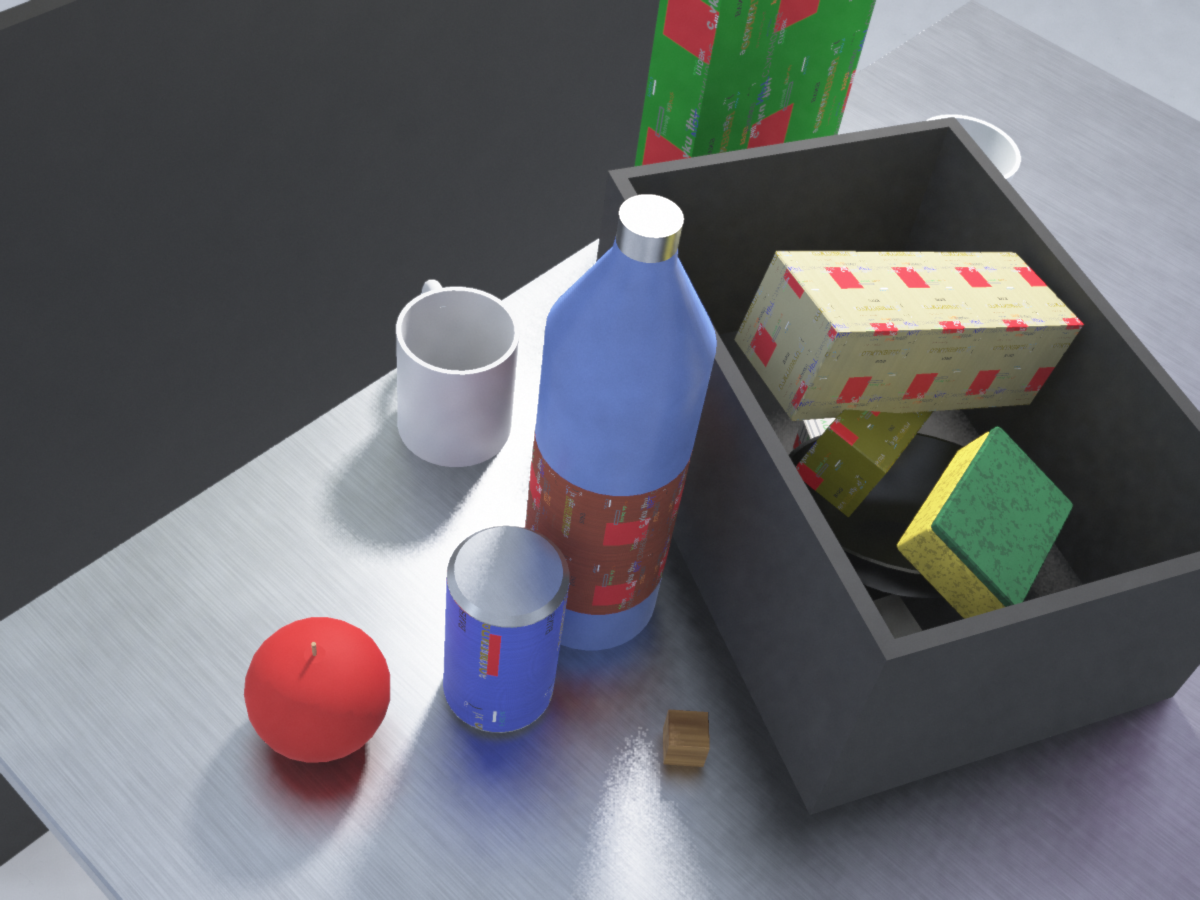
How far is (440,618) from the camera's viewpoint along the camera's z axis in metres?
0.85

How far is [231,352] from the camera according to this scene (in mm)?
1411

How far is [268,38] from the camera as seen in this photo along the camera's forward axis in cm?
119.7

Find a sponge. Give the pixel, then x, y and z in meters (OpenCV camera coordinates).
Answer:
(986, 526), at (0.208, 0.041, 0.742)

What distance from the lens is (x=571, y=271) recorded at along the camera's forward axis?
1.07m

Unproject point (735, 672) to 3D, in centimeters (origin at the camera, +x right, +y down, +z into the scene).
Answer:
(8.4, 13.8, 85.1)

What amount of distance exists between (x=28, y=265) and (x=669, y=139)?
54.6 centimetres

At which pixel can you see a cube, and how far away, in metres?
(686, 738), 0.791 metres

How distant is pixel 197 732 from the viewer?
788 millimetres

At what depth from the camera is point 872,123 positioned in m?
1.24

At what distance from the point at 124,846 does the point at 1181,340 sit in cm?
85.2

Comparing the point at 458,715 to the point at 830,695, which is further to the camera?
the point at 458,715

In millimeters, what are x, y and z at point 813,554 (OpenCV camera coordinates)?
(111, 54, 717)

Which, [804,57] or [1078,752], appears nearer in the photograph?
[1078,752]

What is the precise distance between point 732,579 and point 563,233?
1018 millimetres

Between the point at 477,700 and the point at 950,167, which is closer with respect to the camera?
the point at 477,700

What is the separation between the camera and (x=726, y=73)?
982 mm

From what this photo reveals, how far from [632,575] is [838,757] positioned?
15.4cm

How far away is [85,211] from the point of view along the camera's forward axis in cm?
115.7
